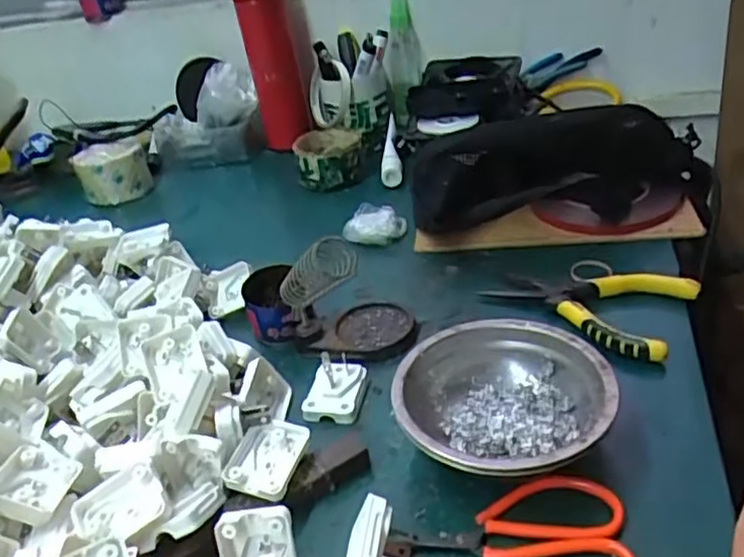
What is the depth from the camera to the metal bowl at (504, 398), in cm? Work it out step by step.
Opposite edges: (390, 398), (620, 398)
True size across the view ~ 14.2 cm
Size in pixels = 620 - 390 = 230 px
Focal length ~ 650 px
Distance = focal length * true size / size in pixels = 650 * 14.2 / 230 = 40.1 cm
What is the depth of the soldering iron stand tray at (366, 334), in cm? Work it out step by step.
Opposite edges: (332, 331), (415, 331)
True size across the view ~ 6.7 cm
Size in pixels = 415 - 332 = 83 px
Distance = focal length * true size / size in pixels = 650 * 6.7 / 83 = 52.5 cm
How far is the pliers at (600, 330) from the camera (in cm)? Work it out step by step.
Opposite edges: (481, 294), (700, 287)
True size across the view ~ 17.2 cm
Size in pixels = sqrt((700 - 481)**2 + (294 - 287)**2) = 219 px
Distance = focal length * true size / size in pixels = 650 * 17.2 / 219 = 51.1 cm
